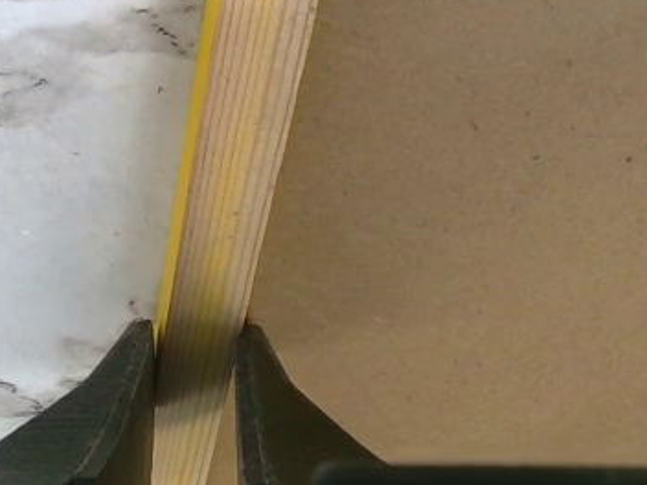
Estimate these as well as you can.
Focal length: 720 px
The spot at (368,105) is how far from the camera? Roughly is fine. roughly 128 mm
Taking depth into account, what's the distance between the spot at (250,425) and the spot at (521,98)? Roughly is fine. roughly 78 mm
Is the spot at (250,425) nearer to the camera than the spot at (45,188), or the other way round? the spot at (250,425)
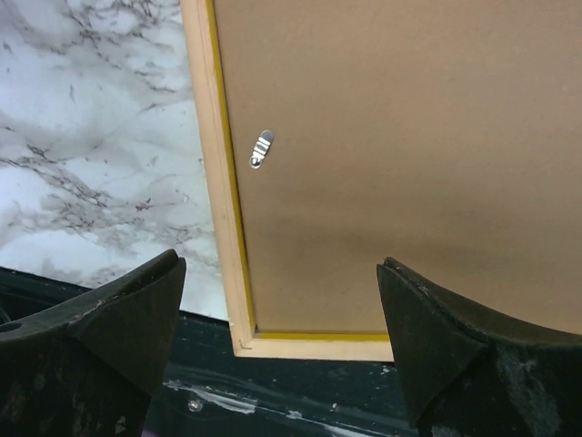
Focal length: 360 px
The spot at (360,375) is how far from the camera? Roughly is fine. roughly 256 mm
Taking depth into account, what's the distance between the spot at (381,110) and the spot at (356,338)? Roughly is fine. roughly 142 mm
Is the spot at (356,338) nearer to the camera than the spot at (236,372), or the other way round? the spot at (356,338)
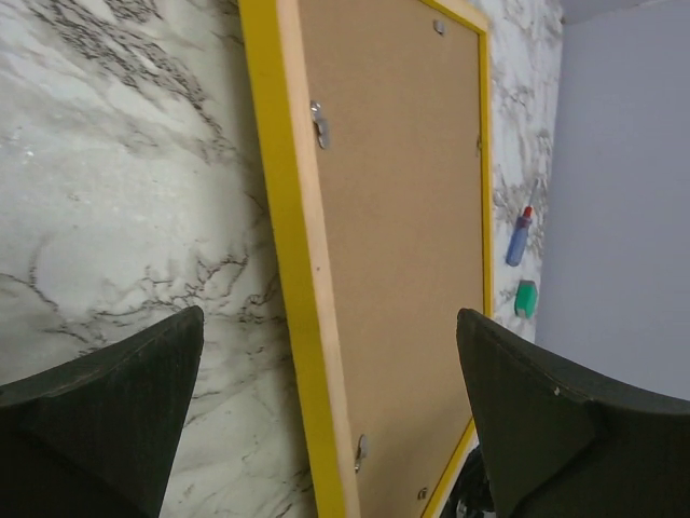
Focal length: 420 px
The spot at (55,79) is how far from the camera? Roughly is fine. roughly 145 mm
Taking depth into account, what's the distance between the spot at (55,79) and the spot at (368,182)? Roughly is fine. roughly 168 mm
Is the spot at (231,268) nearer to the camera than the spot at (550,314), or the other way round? the spot at (231,268)
